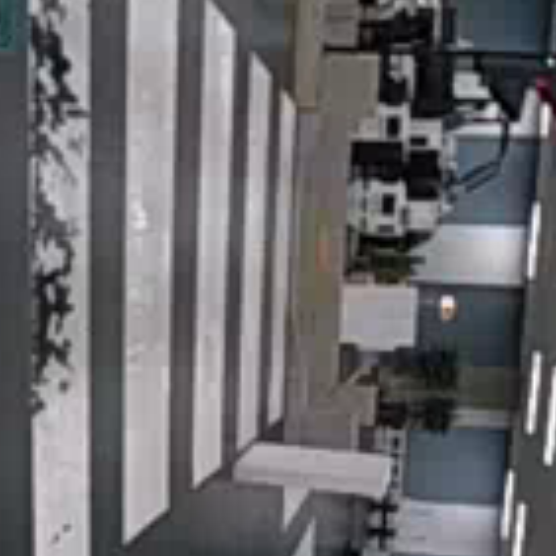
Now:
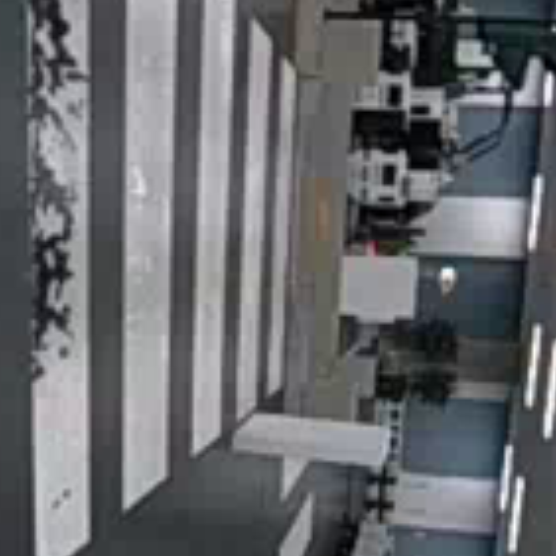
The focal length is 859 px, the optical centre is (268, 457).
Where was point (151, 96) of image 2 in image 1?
[152, 131]
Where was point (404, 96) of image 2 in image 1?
[402, 127]
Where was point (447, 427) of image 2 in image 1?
[448, 455]
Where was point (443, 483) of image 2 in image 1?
[445, 510]
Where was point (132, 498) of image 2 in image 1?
[132, 530]
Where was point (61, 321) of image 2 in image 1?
[61, 354]
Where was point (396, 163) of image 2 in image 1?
[395, 193]
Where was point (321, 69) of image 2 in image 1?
[320, 101]
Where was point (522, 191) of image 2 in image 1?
[521, 219]
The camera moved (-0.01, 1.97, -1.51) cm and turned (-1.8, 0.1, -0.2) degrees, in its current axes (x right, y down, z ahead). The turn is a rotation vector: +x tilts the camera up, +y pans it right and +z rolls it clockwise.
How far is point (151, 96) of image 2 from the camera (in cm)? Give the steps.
Match in image 1: (152, 131)
Lens distortion: small
Without the rotation = (152, 131) rotated by (1.8, -0.1, 0.2) degrees = (150, 99)
Shift in y = 99 - 96 = 3 px, too small to triangulate
Depth by eye ≈ 317.2 cm
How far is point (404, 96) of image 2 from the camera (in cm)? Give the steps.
Match in image 1: (402, 127)
Lens distortion: small
Without the rotation = (402, 127) rotated by (1.8, -0.1, 0.2) degrees = (403, 96)
Shift in x = 403 - 404 = -1 px, too small to triangulate
Depth by eye ≈ 863.2 cm
